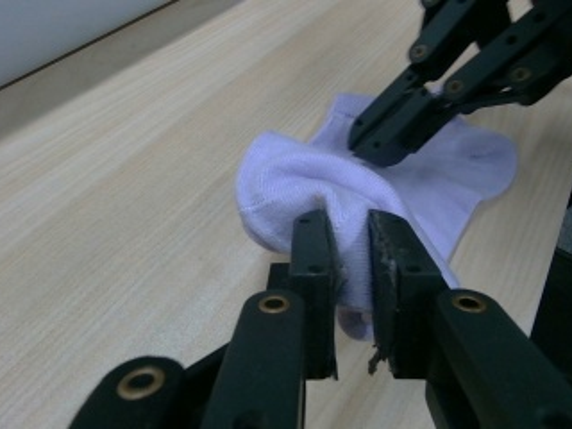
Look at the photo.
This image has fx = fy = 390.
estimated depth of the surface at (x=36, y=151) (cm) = 18.8
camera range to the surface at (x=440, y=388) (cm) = 6.7
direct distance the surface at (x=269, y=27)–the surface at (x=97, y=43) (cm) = 10.5
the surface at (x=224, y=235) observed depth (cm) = 17.0
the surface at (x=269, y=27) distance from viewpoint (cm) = 26.0
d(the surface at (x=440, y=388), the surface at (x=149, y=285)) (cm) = 11.9
